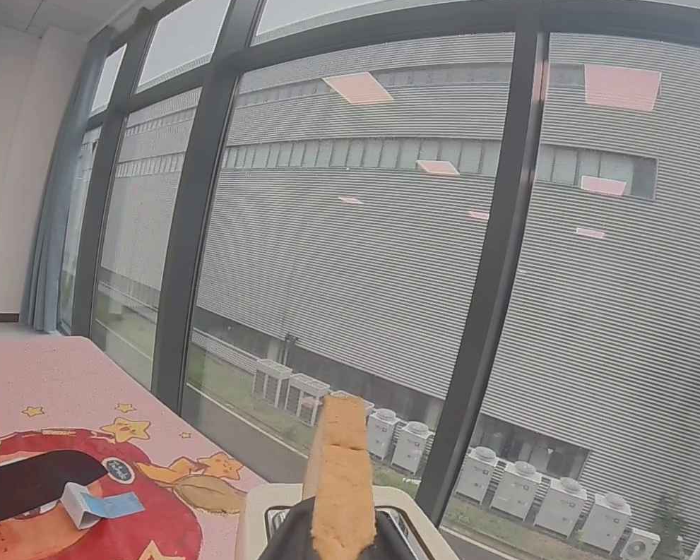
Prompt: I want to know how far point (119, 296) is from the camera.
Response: 2.36 m

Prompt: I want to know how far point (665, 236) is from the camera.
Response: 0.78 m

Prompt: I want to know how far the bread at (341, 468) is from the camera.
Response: 0.09 m

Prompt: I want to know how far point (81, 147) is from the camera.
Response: 2.92 m

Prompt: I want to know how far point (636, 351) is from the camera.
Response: 0.80 m

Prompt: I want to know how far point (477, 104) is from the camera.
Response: 1.13 m

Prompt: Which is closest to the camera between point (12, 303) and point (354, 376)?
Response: Point (354, 376)

